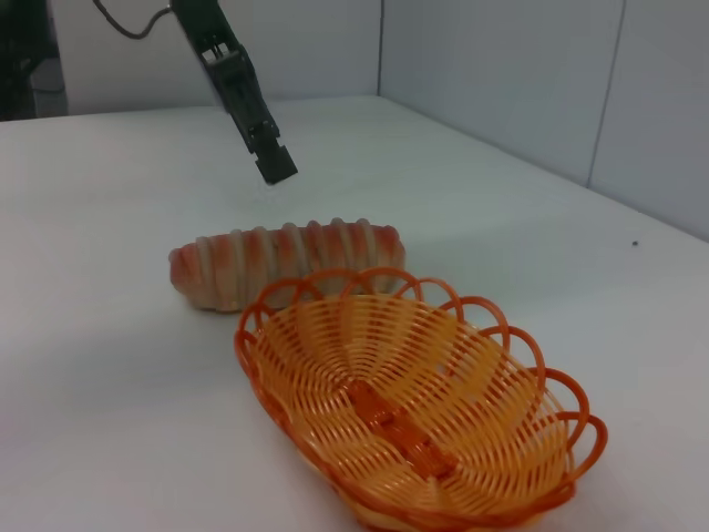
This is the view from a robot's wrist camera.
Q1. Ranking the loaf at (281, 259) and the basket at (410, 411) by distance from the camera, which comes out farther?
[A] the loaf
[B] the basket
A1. A

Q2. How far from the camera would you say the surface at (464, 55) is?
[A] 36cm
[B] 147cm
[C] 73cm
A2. C

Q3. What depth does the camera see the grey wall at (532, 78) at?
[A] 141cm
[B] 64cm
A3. B

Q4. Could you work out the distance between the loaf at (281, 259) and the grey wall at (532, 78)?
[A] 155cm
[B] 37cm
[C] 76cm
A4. B

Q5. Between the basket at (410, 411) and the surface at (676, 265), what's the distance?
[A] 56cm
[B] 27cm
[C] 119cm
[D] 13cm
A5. B

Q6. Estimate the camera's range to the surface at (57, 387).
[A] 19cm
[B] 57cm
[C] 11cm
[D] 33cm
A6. D

